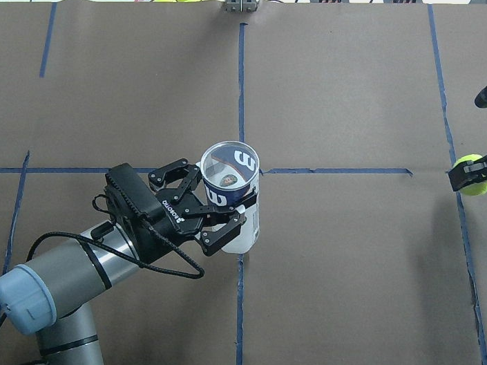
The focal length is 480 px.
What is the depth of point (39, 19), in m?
1.02
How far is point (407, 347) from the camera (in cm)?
78.8
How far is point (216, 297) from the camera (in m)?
0.82
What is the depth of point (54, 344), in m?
0.62
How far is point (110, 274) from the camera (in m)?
0.57
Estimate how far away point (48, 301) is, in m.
0.53
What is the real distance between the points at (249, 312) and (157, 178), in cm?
28.2
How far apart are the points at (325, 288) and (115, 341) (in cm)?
35.8
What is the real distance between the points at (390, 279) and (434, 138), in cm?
30.3
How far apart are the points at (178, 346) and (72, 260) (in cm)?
29.8
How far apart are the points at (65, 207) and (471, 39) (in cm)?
88.5
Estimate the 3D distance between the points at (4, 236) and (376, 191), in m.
0.67
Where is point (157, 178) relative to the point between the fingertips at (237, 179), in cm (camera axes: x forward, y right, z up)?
-2.6, -10.8, -0.2
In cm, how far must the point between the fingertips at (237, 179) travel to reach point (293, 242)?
22.0
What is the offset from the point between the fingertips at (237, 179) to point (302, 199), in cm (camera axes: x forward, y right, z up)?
20.6, 11.1, -1.6
